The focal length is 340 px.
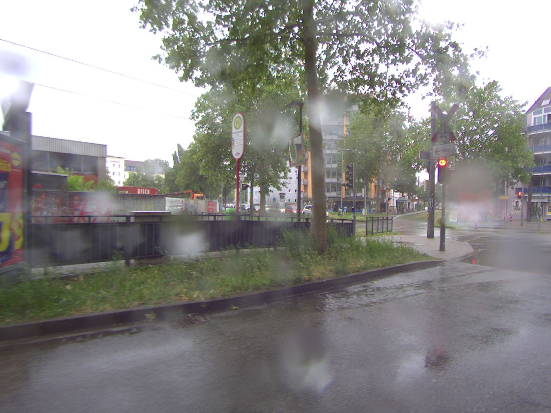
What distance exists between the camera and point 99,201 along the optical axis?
16331mm

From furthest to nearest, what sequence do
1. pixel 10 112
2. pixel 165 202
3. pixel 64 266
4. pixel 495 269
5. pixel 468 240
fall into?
pixel 165 202 → pixel 468 240 → pixel 495 269 → pixel 64 266 → pixel 10 112

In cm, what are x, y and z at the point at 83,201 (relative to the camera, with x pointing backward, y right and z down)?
(-1563, -909, -25)

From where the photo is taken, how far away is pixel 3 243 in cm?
467

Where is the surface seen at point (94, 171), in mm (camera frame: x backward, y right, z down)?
(-21366, -11717, -2170)

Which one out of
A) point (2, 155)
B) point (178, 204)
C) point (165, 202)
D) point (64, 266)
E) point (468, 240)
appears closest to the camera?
point (2, 155)

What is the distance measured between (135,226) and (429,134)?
410 inches

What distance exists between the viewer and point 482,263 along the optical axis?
29.7 ft

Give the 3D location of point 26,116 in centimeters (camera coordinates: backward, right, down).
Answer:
(-547, -416, -144)

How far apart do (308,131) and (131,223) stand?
4.72 meters

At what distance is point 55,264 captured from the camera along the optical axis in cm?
583

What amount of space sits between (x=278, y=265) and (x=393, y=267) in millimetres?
2839

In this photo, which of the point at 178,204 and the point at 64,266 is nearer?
the point at 64,266

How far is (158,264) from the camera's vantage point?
6823 mm

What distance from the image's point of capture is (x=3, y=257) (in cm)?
469

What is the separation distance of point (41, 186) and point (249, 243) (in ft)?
38.7

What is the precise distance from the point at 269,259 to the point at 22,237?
176 inches

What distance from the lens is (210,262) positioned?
22.4ft

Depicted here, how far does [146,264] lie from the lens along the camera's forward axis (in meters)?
6.76

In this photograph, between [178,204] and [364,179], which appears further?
[364,179]

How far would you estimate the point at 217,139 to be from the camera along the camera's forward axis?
91.0 ft

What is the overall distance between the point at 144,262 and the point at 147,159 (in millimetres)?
59094
